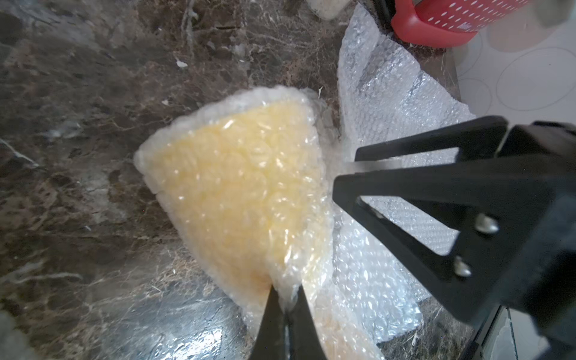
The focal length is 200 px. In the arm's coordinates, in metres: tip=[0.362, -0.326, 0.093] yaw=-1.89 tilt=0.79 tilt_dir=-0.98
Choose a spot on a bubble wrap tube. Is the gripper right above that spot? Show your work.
Bubble wrap tube: at (394, 103)
Where the gripper would land: (233, 258)
Error right in the image ~ 0.201 m
Error up in the image ~ 0.163 m
Image right, in the arm's axes = (cos(yaw), sin(yaw)) = (cos(-1.89), sin(-1.89)) = (-0.314, -0.949)
Image up, in the arm's axes = (-sin(yaw), cos(yaw)) = (0.949, -0.314)
Move = error right * image right + error up * image up = 0.201 * (-0.314, -0.949) + 0.163 * (0.949, -0.314) = (0.092, -0.242) m
New position = tip + move = (0.362, -0.326) + (0.092, -0.242) = (0.454, -0.568) m
Distance to move = sqrt(0.092**2 + (-0.242)**2) = 0.259 m
Lined up (within 0.02 m)? 0.259 >= 0.02, so no
